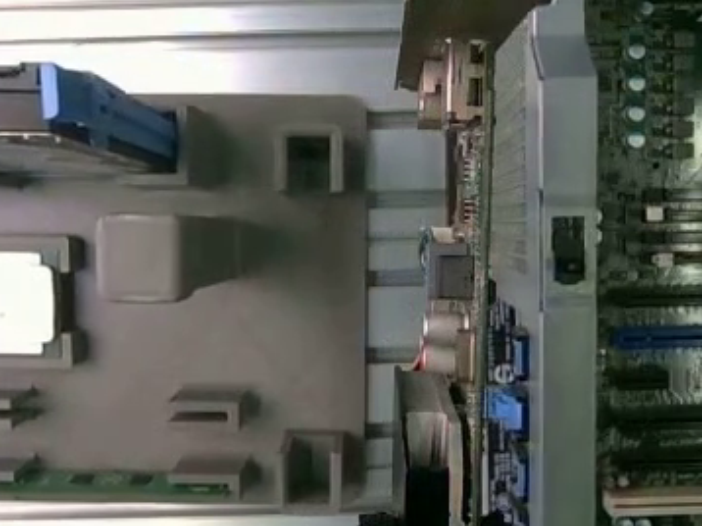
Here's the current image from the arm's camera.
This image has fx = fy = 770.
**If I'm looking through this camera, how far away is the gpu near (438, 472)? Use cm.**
13.3cm

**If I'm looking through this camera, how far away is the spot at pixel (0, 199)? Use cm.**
39.9cm

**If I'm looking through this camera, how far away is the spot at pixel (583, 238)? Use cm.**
22.4cm

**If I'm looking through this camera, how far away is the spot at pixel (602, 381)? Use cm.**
37.4cm

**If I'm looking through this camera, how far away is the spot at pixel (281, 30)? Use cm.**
39.5cm

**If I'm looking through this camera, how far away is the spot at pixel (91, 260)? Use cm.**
40.0cm

